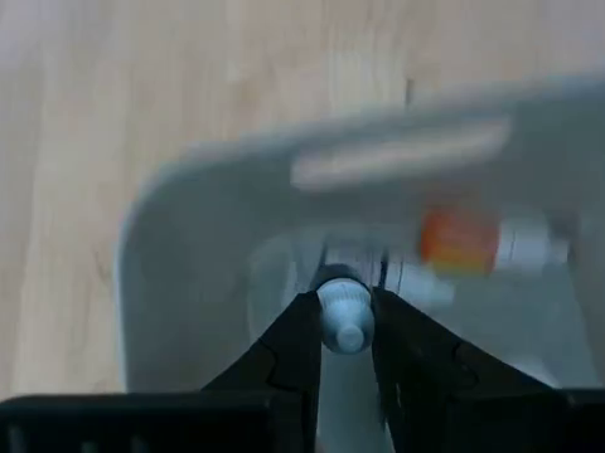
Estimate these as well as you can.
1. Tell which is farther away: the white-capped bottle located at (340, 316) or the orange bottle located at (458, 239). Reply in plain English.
Of the two, the white-capped bottle located at (340, 316) and the orange bottle located at (458, 239), the farther is the orange bottle.
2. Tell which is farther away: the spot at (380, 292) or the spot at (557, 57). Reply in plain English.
Of the two, the spot at (380, 292) and the spot at (557, 57), the farther is the spot at (557, 57).
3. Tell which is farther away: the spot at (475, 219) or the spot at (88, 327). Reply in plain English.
Of the two, the spot at (475, 219) and the spot at (88, 327), the farther is the spot at (88, 327).
